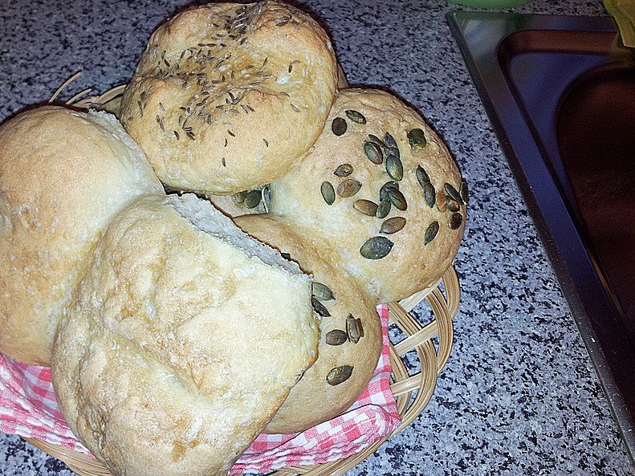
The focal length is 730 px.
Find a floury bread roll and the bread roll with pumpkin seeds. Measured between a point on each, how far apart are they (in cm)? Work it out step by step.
Floury bread roll: pixel (38, 221), depth ≈ 31.2 cm
Bread roll with pumpkin seeds: pixel (335, 330), depth ≈ 32.3 cm
Difference in the image plane ≈ 13.6 cm
Depth difference = 32.3 - 31.2 = 1.1 cm
Straight-line distance = sqrt(difference in the image plane^2 + depth difference^2) = sqrt(13.6^2 + 1.1^2) = 13.6 cm
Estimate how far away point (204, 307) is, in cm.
27.7
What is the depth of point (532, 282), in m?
0.434
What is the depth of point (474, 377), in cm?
39.5
